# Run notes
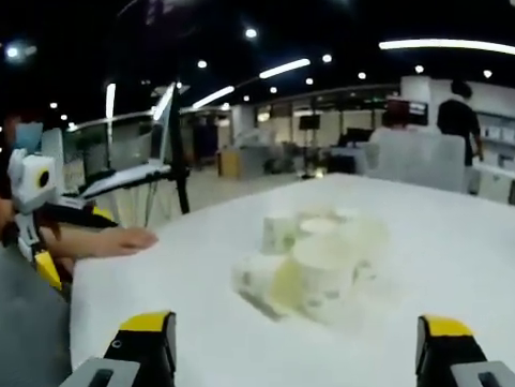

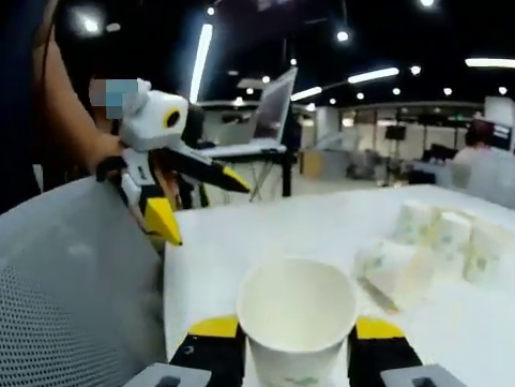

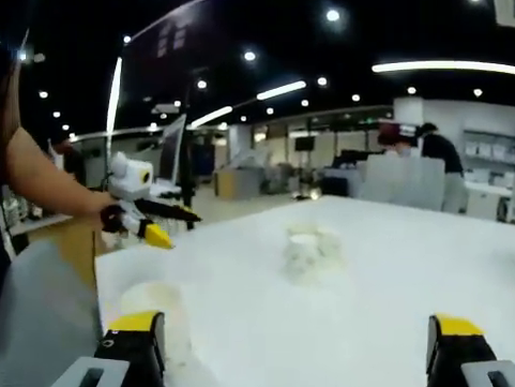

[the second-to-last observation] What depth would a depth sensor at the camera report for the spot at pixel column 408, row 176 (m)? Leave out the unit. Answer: 3.93
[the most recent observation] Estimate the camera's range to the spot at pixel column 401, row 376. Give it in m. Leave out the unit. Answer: 0.15
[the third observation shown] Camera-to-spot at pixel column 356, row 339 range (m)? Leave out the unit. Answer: 0.23
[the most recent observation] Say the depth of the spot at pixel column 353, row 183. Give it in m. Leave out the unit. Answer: 4.04
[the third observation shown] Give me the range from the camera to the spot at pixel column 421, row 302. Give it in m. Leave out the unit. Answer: 0.27
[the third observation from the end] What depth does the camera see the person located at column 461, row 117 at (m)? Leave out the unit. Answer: 1.31
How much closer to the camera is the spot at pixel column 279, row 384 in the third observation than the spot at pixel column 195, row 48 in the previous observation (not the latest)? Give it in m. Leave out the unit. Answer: 3.28
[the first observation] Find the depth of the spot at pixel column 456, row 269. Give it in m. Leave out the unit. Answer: 0.25
